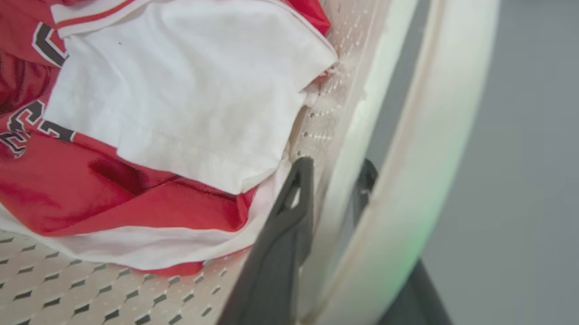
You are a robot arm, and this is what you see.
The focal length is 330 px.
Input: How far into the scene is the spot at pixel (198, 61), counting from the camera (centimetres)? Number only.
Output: 20.3
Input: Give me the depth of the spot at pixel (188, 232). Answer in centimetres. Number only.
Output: 20.4
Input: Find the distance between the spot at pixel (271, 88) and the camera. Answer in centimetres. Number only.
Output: 21.4
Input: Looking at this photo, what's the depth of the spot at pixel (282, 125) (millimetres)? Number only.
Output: 218
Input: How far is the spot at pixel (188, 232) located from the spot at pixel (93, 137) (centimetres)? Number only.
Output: 7.6
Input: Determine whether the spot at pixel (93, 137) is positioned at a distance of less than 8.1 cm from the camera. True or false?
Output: False.
